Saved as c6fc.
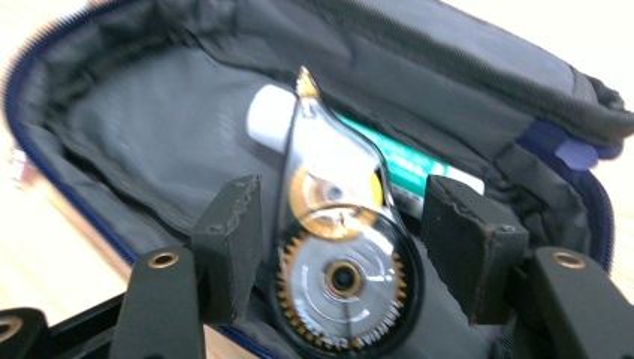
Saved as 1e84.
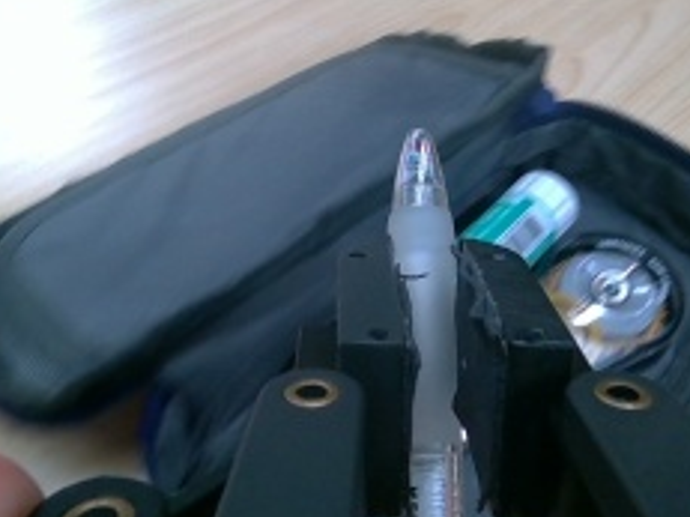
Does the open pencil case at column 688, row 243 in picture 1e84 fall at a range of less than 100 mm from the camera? no
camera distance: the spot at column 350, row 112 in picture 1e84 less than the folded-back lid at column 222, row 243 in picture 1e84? no
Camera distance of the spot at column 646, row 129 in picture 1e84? approximately 233 mm
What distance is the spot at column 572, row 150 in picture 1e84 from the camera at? approximately 254 mm
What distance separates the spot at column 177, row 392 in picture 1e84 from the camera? approximately 175 mm
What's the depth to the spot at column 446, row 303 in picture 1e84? approximately 114 mm
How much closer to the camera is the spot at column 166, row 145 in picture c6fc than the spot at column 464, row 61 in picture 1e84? 111 mm
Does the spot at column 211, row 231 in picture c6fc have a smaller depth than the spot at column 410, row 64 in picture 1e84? yes
